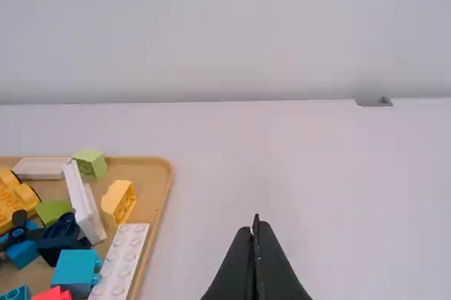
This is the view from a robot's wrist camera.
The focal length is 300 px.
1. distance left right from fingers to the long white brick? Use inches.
4.7 inches to the left
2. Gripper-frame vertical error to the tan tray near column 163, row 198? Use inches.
5.9 inches down
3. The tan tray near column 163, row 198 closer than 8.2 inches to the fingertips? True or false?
false
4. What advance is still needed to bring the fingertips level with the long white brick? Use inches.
approximately 4.7 inches
